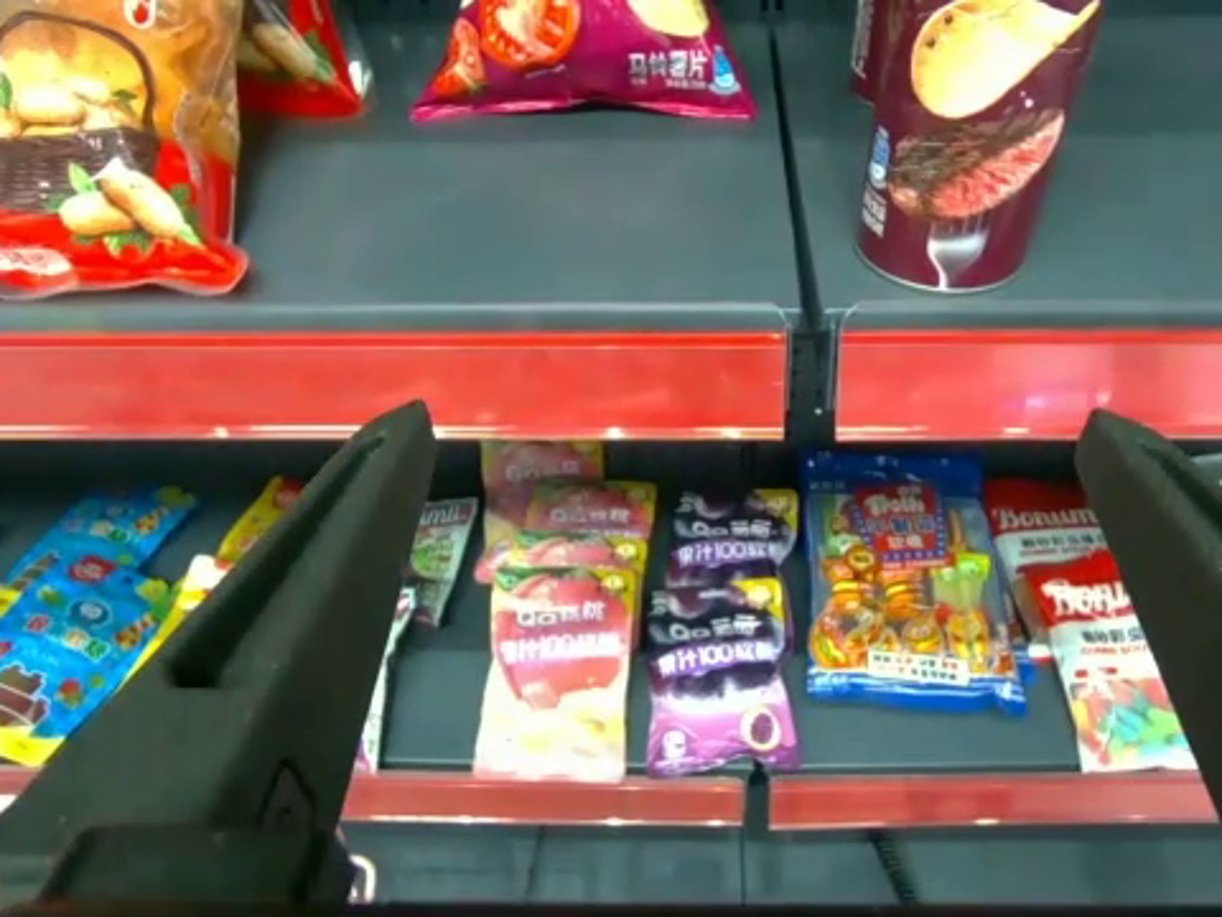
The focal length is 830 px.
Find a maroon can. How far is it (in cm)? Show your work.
Pixel: (981, 62)
Opposite edges: (874, 137), (1055, 148)
Span in pixels = √((1055 - 874)² + (148 - 137)²) = 181 px
Physical span ≈ 5.9 cm
Distance = focal length · physical span / span in pixels = 830 · 5.9 / 181 = 27.1 cm
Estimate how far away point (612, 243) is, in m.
0.33
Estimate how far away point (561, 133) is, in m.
0.40
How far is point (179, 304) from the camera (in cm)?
30.6
